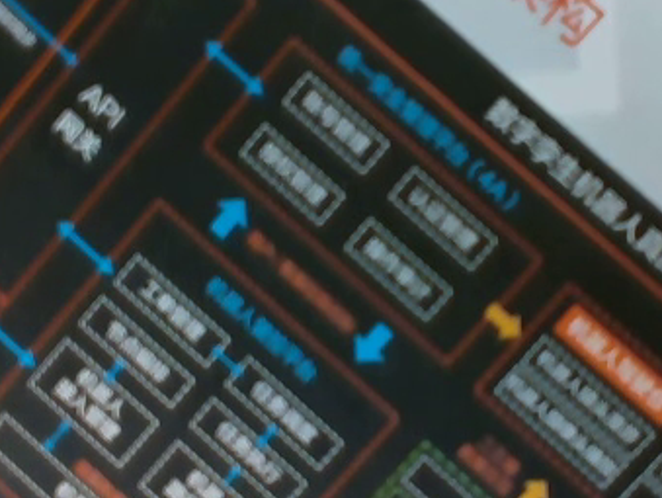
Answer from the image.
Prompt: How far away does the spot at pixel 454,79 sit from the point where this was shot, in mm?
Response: 134 mm

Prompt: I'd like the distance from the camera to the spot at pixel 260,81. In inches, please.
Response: 5 in

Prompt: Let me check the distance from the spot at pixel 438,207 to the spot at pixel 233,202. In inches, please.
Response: 1 in

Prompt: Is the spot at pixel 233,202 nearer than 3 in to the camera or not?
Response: No

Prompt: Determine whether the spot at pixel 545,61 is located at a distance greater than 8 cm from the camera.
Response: Yes

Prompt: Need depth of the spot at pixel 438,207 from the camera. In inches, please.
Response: 5 in

